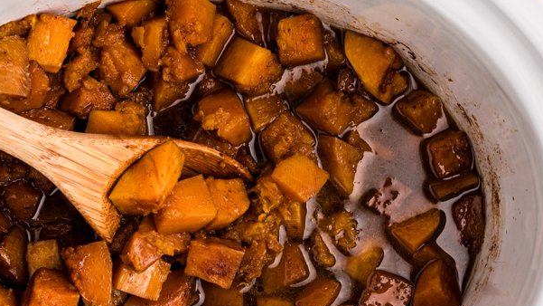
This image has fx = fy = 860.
| the diced squash piece @ (148, 180) ↔ the point at (139, 112) distance (centimeters) | 4.1 |
| depth reading for the diced squash piece @ (148, 180) (centimeters) | 35.3 |
| depth reading for the point at (74, 157) (centimeters) | 35.0 |
| distance camera to the point at (139, 112) (centimeters) | 37.8 |
| measured depth of the point at (107, 63) (centimeters) | 36.7 |
| lens-to-point at (167, 232) distance (centimeters) | 36.5 |
